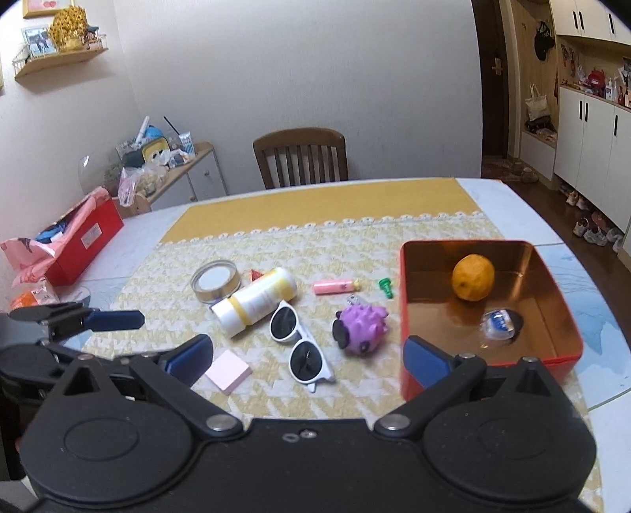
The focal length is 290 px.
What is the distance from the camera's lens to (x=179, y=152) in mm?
1081

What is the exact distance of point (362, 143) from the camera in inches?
47.97

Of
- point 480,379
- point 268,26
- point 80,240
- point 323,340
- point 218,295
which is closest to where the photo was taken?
point 480,379

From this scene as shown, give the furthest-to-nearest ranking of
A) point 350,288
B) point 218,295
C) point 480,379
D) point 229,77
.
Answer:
point 229,77, point 218,295, point 350,288, point 480,379

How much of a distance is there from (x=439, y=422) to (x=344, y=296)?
0.328 m

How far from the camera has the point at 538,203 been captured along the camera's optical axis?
5.883 ft

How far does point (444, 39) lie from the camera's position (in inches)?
33.95

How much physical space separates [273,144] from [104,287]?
95.3 cm

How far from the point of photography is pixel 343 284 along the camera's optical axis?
1.239ft

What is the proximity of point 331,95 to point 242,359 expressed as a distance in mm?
1158

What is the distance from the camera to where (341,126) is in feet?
3.882

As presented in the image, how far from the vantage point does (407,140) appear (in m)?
1.185

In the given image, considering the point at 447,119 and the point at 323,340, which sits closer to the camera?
the point at 323,340

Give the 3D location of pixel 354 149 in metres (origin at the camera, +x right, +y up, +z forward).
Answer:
(0.201, 0.540, 1.242)

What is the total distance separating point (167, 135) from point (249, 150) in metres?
0.405

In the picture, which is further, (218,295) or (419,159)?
(419,159)

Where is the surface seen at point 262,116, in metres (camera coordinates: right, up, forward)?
(-0.212, 0.684, 1.176)

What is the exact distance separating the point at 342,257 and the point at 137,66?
56.02 inches

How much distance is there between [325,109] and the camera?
3.733 feet

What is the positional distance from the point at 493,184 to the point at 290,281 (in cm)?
52.9

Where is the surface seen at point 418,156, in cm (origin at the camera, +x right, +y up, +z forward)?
(50.4, 52.2, 122.7)

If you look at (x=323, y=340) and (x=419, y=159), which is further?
(x=419, y=159)

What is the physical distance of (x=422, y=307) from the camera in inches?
13.02
